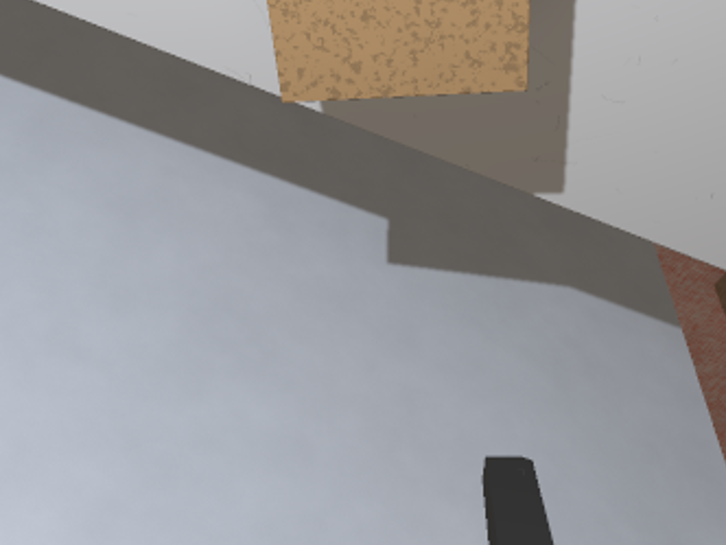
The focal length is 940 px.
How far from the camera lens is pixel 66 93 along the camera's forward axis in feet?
2.45

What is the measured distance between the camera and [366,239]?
77.8cm

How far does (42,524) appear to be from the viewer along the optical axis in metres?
0.50

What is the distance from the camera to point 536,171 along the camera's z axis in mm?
593
